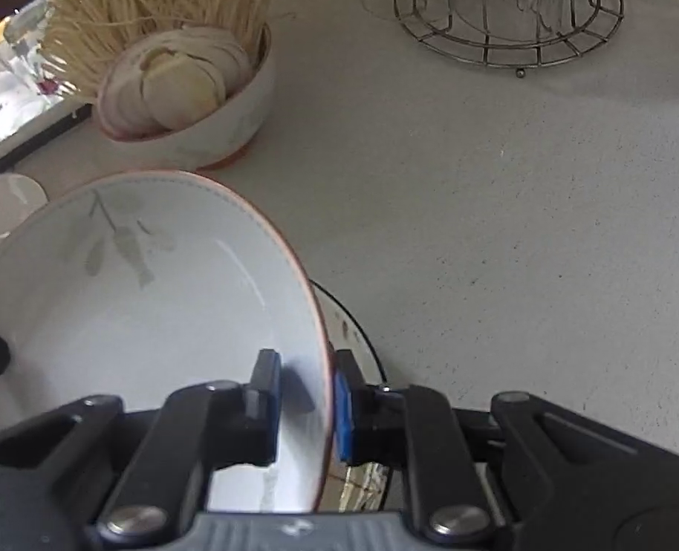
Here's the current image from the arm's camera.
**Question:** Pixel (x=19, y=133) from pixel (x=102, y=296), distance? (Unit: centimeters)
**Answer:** 29.5 centimeters

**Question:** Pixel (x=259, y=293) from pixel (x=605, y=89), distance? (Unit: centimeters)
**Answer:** 26.0 centimeters

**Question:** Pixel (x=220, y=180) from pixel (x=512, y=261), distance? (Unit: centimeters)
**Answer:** 18.5 centimeters

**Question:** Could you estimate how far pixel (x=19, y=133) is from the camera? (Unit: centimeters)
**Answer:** 39.8 centimeters

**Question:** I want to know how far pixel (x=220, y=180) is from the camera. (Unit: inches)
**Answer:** 13.3 inches

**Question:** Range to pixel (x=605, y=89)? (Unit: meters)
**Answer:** 0.299 meters

